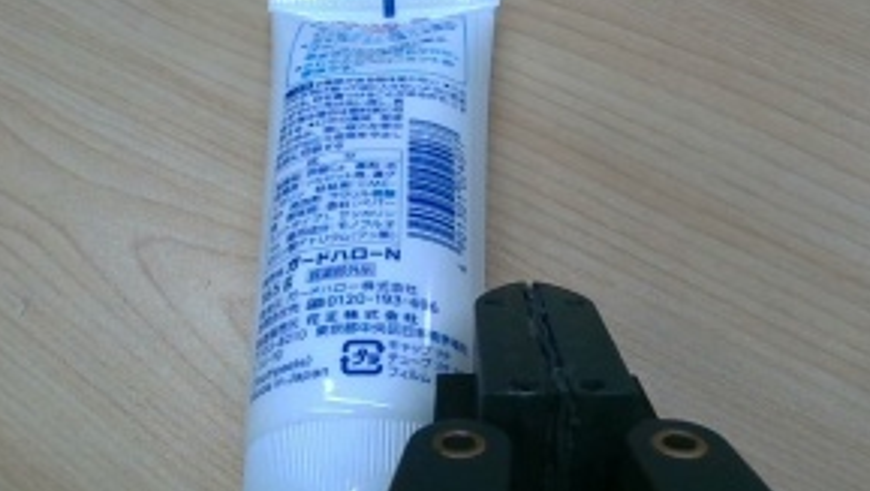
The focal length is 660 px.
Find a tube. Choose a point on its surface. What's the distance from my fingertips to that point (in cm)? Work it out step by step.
Where the fingertips would meet: pixel (523, 333), depth ≈ 11.2 cm
Tube: pixel (371, 257), depth ≈ 11.6 cm
Forward = object depth − fingertip depth = 11.6 − 11.2 = 0.4 cm
Right of the fingertips ≈ -2.6 cm
Down from the fingertips ≈ -1.3 cm
Total distance = √(forward² + right² + down²) = √(0.4² + (-2.6)² + (-1.3)²) = 2.9 cm
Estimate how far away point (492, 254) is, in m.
0.151
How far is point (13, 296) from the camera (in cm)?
14.5
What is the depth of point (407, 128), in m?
0.131
